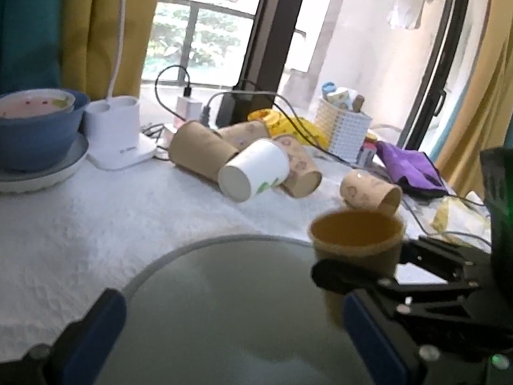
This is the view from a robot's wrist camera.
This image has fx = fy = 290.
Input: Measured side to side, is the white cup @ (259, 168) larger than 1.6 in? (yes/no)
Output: Yes.
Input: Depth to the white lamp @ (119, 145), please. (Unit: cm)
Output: 38.8 cm.
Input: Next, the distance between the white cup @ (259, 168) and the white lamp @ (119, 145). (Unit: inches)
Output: Straight line: 8.1 in.
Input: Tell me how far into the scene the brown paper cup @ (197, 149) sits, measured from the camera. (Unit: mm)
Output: The camera is 374 mm from the brown paper cup @ (197, 149).
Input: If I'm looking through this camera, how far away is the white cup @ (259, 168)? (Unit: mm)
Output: I'd estimate 354 mm.
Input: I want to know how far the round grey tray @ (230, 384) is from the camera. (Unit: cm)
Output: I'd say 17.6 cm.
